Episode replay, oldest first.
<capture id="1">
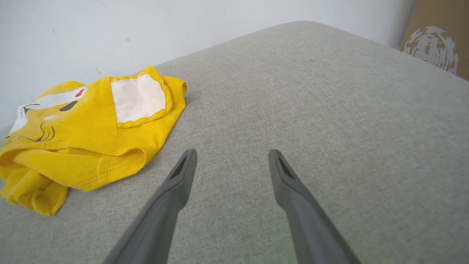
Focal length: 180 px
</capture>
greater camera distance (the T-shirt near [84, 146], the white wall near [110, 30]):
the white wall
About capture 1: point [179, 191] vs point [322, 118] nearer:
point [179, 191]
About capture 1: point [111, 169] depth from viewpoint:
162 mm
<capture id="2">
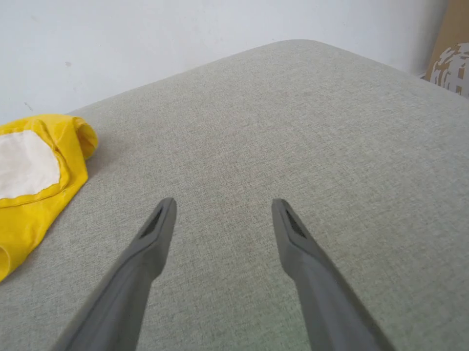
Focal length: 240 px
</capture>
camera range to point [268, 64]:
334 mm
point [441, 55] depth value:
635 mm
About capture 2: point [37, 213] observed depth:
176 mm
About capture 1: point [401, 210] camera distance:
111 mm
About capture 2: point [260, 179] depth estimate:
176 mm
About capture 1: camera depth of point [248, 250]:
116 mm
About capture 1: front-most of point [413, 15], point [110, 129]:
point [110, 129]
